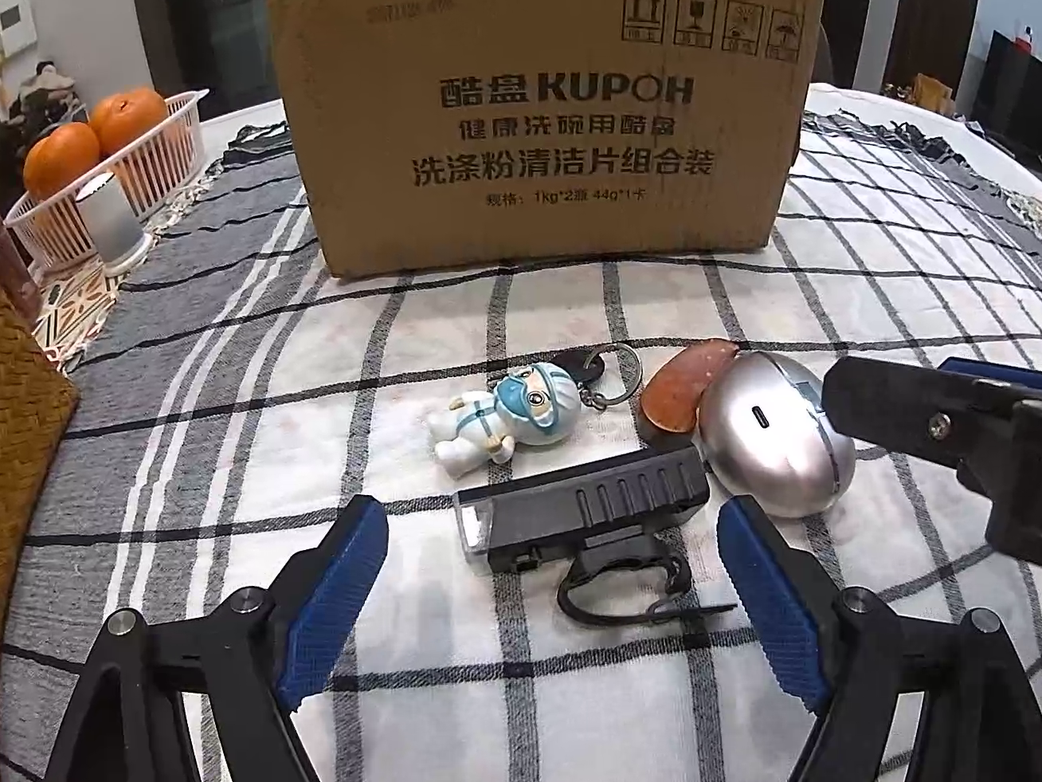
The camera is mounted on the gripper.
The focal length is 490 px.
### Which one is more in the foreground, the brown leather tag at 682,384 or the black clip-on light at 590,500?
black clip-on light

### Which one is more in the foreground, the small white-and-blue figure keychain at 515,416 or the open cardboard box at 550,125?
small white-and-blue figure keychain

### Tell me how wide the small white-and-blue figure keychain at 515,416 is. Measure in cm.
2.6

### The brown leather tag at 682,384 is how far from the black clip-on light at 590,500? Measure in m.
0.066

